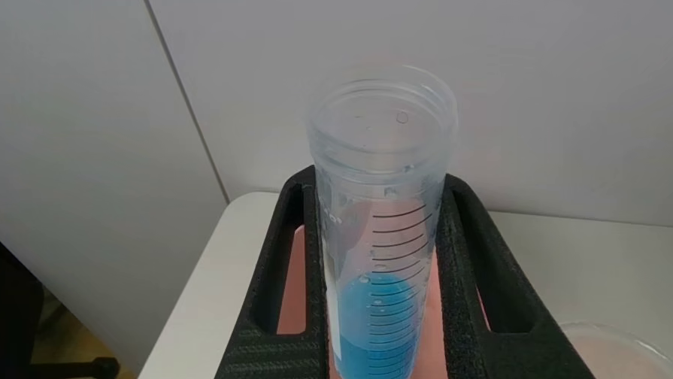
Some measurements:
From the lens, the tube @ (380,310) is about 13 centimeters away.
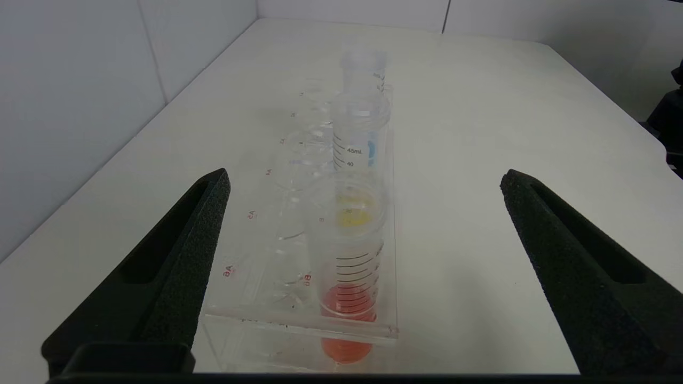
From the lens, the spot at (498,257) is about 26 centimeters away.
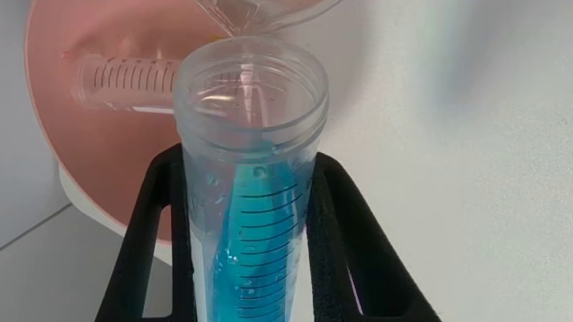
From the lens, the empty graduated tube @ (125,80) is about 26 centimeters away.
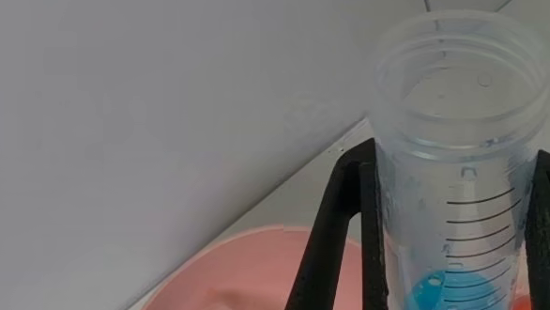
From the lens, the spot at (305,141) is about 41 centimeters away.
